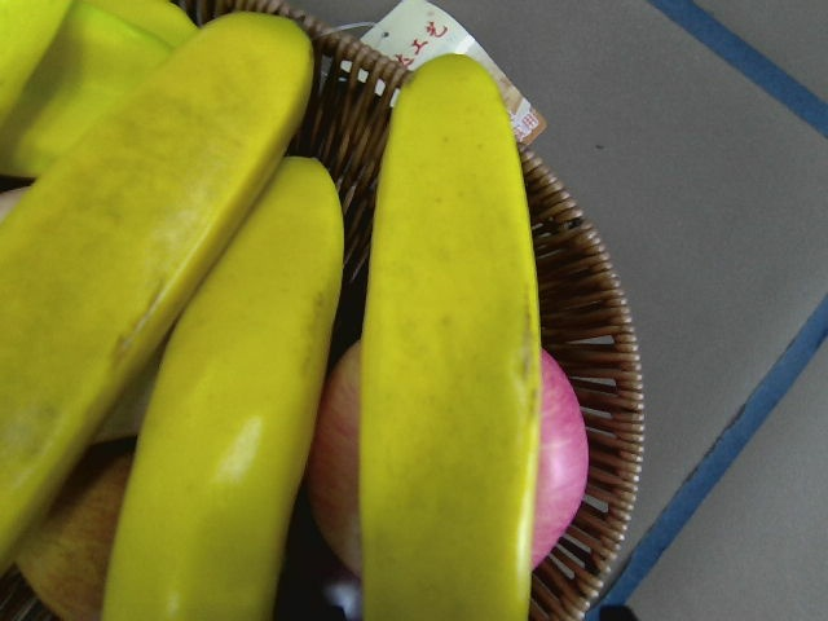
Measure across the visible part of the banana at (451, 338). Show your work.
True size: about 3.6 cm
Endpoints: (364, 337), (539, 340)
Apparent size = sqrt((539 - 364)^2 + (340 - 337)^2) = 175 px
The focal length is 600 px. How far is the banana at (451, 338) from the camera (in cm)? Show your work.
Depth = focal length * true size / apparent size = 600 * 3.6 / 175 = 12.3 cm
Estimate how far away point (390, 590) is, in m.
0.115
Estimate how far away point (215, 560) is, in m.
0.128
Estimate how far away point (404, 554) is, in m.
0.114
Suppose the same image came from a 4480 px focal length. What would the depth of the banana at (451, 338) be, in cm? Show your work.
Depth = focal length * true size / apparent size = 4480 * 3.6 / 175 = 92.2 cm
